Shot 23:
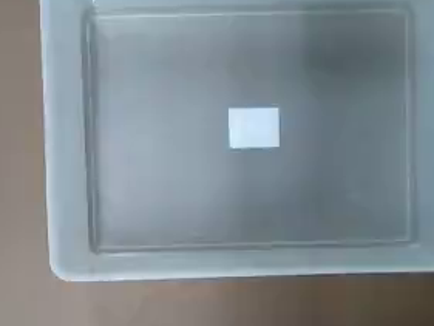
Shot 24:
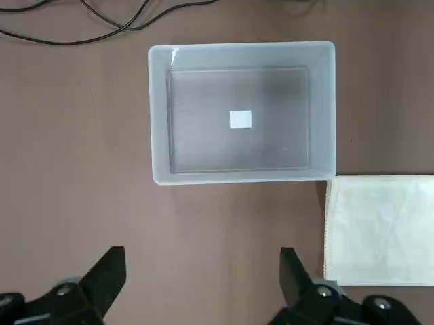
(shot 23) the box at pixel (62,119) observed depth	47.1cm
